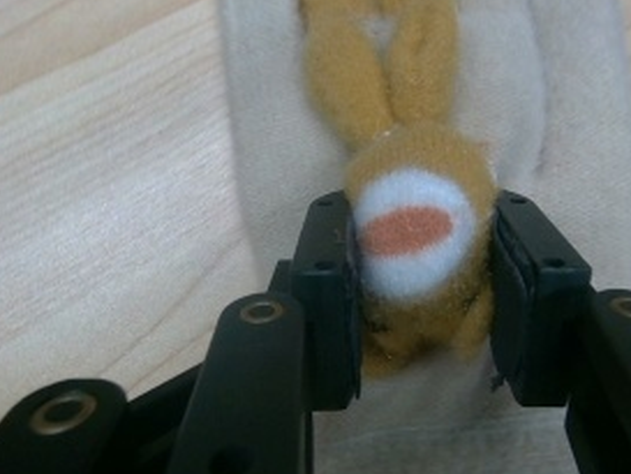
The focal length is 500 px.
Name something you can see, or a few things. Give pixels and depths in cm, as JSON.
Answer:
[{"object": "cream fabric", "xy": [576, 102], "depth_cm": 11.6}]

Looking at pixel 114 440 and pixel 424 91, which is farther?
pixel 424 91

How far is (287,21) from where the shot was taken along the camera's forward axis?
0.375ft

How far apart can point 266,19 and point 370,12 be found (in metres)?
0.025

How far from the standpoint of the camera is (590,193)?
0.376 feet

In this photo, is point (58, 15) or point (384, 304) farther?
point (58, 15)

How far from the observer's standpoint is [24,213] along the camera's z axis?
126 mm

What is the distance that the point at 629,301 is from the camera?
0.071 meters

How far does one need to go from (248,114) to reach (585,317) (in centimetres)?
8.9

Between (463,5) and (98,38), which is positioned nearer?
(463,5)

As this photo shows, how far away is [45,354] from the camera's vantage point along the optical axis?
121mm

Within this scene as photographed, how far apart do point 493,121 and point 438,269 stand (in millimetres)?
38

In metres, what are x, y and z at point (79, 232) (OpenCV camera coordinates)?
(-0.054, -0.001, 0.124)

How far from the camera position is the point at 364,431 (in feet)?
0.326

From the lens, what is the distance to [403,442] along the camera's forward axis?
9.8 cm

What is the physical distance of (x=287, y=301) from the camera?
78mm

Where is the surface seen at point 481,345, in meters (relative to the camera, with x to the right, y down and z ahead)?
(0.033, 0.021, 0.095)

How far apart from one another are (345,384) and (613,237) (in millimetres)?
77
